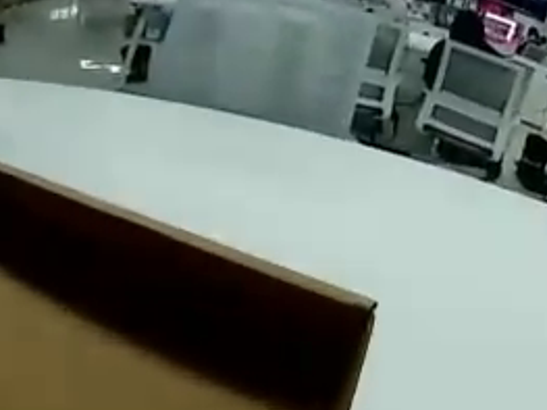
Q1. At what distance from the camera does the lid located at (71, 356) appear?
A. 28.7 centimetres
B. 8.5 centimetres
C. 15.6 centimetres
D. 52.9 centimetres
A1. C.

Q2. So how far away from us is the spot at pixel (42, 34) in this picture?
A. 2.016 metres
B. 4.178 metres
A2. B.

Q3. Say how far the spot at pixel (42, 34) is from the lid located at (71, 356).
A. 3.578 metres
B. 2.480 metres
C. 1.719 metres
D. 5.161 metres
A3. D.

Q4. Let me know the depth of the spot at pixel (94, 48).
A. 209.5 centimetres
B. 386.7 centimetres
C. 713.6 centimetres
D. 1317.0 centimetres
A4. B.

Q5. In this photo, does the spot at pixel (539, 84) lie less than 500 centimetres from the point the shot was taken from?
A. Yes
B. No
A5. A.

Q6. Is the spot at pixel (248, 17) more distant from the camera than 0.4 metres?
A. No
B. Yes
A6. B.

